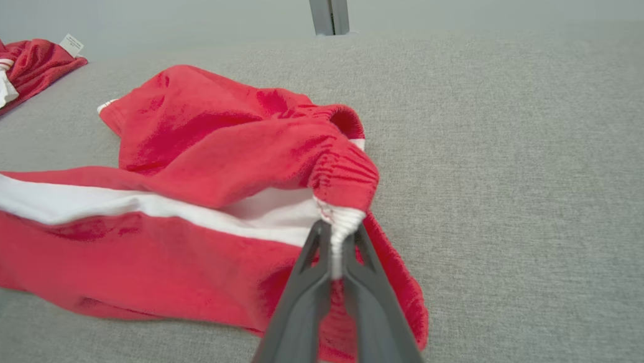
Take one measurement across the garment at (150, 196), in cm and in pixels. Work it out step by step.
Physical size ~ 18.6 cm
Edge pixels: (121, 317), (183, 66)
Size in the image = sqrt((183 - 121)**2 + (317 - 66)**2) = 259 px
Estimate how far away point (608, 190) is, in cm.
18.5
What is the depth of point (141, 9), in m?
0.683
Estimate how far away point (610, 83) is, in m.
0.244
